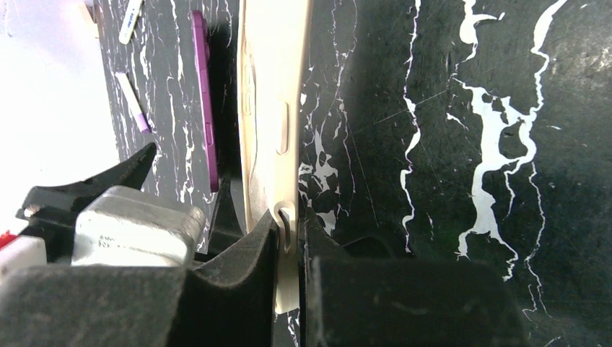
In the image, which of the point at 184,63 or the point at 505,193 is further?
the point at 184,63

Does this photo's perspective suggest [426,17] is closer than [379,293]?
No

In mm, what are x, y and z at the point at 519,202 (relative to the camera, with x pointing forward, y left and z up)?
(123, -85, -10)

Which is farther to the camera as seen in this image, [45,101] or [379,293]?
[45,101]

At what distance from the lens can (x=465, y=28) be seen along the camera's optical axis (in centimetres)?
12.6

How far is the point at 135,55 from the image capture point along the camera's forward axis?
44.7 cm

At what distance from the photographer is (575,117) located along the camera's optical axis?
0.106 m

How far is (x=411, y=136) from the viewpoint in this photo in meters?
0.153

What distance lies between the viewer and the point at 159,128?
427mm

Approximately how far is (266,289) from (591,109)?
0.395 ft

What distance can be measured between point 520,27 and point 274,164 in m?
0.102

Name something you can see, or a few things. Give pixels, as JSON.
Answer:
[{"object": "cream phone case", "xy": [270, 108]}]

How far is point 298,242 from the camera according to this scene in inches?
4.75

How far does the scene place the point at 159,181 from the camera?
0.466 meters

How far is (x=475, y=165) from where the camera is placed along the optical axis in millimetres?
133

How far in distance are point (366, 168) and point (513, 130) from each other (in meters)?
0.074

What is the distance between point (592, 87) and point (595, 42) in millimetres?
14

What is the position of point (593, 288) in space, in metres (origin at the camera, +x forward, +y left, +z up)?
(0.111, -0.102, -0.040)
